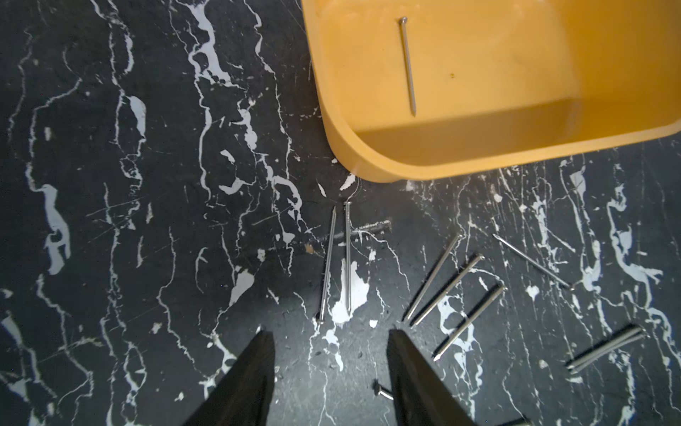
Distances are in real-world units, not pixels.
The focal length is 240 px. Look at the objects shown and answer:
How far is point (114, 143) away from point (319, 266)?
151 mm

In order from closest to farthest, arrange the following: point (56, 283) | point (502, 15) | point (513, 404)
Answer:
point (56, 283), point (513, 404), point (502, 15)

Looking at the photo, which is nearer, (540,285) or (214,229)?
(214,229)

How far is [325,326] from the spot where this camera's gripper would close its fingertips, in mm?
69

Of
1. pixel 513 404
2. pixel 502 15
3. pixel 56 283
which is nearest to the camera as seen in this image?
pixel 56 283

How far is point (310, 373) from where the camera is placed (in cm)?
15.5

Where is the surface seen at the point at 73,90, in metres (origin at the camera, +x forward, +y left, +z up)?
(0.152, 0.166, 0.071)

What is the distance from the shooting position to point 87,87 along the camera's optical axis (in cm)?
15.3

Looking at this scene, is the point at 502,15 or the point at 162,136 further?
the point at 502,15

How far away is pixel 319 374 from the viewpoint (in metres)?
0.156

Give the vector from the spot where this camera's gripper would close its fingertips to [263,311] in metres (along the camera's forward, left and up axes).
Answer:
(0.060, 0.045, -0.013)

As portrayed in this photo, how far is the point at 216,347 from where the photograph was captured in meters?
0.149

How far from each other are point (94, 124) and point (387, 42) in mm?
208

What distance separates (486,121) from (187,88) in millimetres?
223

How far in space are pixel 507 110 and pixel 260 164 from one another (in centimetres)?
19.8

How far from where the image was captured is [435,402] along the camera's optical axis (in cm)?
6.4

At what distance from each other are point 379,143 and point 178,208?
5.64 inches

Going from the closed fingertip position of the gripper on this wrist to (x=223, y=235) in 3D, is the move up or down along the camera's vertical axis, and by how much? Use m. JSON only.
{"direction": "up", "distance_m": 0.034}

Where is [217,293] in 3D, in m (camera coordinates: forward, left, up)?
(0.152, 0.074, -0.051)

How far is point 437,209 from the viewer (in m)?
0.179

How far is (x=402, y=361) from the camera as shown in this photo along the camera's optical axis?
0.264 feet

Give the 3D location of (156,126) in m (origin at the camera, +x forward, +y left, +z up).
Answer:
(0.157, 0.117, 0.050)

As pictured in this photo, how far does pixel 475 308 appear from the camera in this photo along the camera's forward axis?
17.6 centimetres

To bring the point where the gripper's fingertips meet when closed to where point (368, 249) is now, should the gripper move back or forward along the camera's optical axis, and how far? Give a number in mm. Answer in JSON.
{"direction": "forward", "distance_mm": 74}

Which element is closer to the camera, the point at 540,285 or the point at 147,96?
the point at 147,96

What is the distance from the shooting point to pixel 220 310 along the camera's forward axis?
0.498ft

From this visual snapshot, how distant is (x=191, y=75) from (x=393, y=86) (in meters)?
0.145
